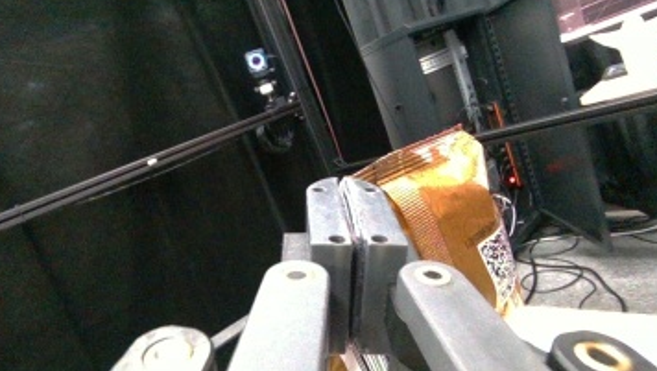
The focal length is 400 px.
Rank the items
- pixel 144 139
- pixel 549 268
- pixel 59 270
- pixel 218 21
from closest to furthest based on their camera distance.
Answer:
pixel 59 270 → pixel 144 139 → pixel 218 21 → pixel 549 268

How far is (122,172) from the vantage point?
1.14 m

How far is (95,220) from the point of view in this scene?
1.11 meters

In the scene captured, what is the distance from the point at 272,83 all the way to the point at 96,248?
2.744ft

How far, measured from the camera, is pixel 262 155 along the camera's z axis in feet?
4.95

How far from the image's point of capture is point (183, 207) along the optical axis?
128.6 centimetres

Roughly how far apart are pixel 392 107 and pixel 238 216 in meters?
0.76

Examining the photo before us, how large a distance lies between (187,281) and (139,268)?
156 millimetres

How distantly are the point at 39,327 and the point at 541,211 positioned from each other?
2024 millimetres

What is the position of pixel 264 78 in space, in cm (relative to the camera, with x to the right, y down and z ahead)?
(-24.3, -40.5, 152.1)

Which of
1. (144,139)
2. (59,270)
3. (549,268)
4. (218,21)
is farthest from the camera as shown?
(549,268)

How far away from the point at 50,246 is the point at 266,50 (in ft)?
3.25

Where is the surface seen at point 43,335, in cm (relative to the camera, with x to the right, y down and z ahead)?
(-74.8, 39.2, 99.2)

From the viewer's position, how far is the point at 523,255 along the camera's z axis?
1.87m

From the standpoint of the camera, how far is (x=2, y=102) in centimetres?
102.9

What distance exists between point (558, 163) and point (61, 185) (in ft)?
5.82

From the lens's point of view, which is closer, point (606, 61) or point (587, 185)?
point (587, 185)

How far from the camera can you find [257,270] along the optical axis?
1.43 metres

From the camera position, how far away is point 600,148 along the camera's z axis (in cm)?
185.9

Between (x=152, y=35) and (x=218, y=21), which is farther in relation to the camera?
(x=218, y=21)

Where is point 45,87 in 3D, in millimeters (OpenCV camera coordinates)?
(-805, -278, 1096)

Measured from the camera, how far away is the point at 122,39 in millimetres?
1245

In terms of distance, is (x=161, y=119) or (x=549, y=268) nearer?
(x=161, y=119)
